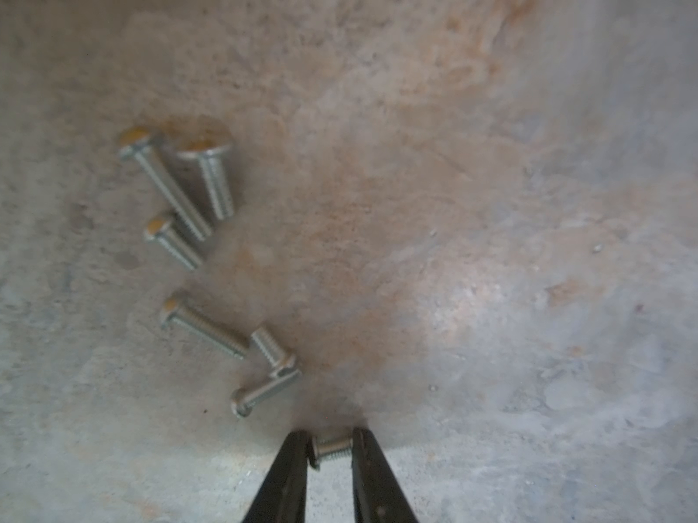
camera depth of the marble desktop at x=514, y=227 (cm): 6.7
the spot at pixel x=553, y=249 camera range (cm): 6.9
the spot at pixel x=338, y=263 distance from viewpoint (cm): 6.8
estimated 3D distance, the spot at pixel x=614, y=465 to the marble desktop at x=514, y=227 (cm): 8.6
